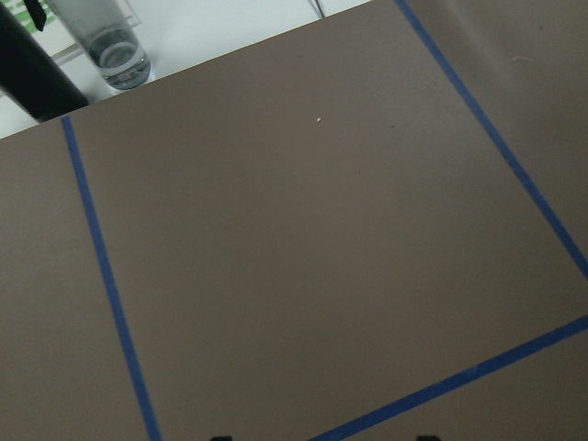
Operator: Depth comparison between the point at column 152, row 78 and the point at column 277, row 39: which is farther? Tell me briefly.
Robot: The point at column 152, row 78.
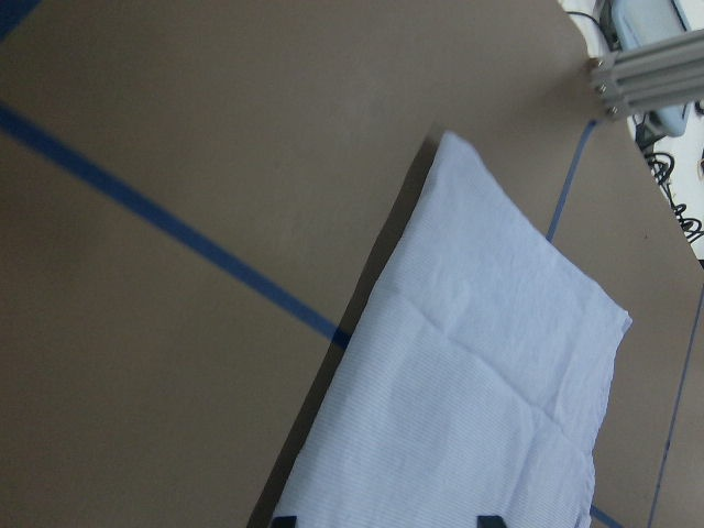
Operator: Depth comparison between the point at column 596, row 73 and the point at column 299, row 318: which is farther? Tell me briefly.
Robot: The point at column 596, row 73.
